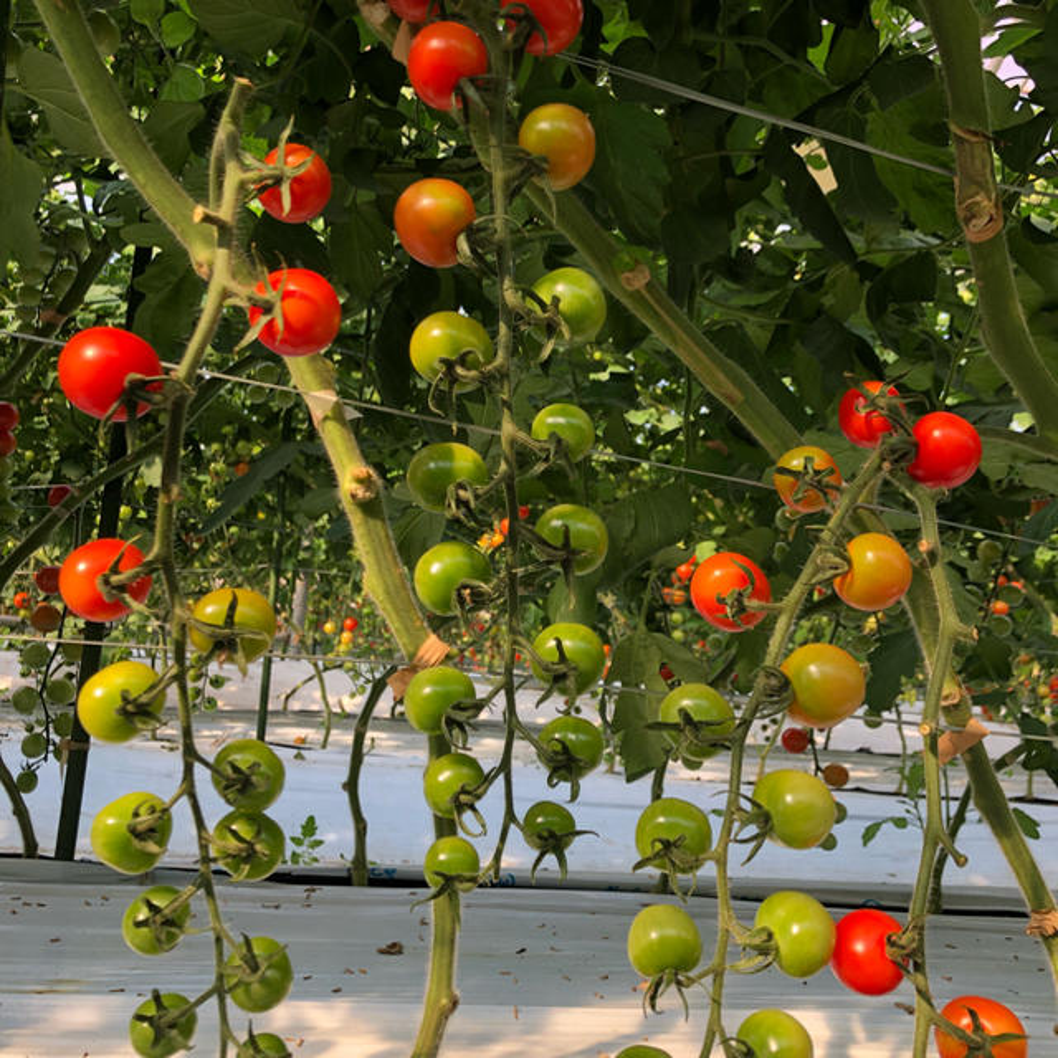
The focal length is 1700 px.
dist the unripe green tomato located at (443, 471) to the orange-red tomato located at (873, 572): 150 mm
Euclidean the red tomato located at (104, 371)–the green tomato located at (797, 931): 271 mm
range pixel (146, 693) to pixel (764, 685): 193 mm
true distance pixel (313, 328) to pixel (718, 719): 179 mm
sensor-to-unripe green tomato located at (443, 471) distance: 543 mm
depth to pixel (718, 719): 549 mm
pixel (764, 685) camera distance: 544 mm
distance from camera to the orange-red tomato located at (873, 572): 575 mm
